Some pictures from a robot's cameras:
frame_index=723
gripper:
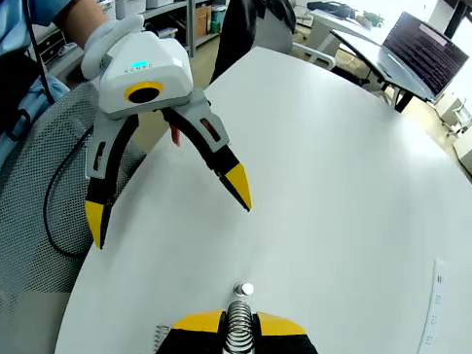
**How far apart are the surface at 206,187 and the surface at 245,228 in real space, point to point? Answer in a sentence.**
The vector from the surface at 206,187 to the surface at 245,228 has a length of 3.0 inches.

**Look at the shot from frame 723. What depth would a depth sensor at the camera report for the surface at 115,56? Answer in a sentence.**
The scene depth at the surface at 115,56 is 4.0 inches.

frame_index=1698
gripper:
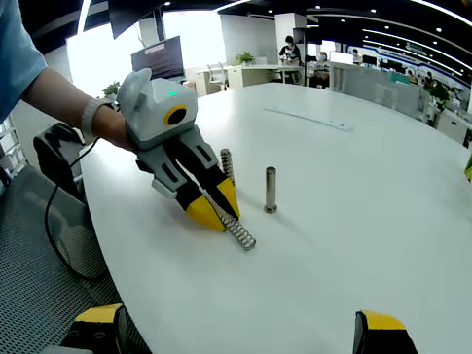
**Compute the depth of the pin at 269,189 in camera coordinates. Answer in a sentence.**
The estimated depth of the pin at 269,189 from the camera is 9.3 inches.

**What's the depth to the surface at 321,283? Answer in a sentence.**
The surface at 321,283 is at a depth of 6.4 inches.

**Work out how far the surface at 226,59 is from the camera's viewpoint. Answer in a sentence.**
From the viewpoint of this photo, the surface at 226,59 is 170.0 inches away.

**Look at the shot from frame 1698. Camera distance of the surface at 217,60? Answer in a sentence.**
The estimated depth of the surface at 217,60 from the camera is 170.6 inches.

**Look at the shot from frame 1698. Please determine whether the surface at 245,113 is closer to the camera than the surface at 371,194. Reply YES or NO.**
NO

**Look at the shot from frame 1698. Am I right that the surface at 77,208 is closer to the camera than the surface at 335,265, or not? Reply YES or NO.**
NO

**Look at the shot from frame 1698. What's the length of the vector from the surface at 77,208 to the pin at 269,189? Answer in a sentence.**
Going straight from the surface at 77,208 to the pin at 269,189 covers 13.8 inches.

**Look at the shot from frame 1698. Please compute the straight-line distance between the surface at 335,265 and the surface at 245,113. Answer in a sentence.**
The surface at 335,265 and the surface at 245,113 are 21.4 inches apart.

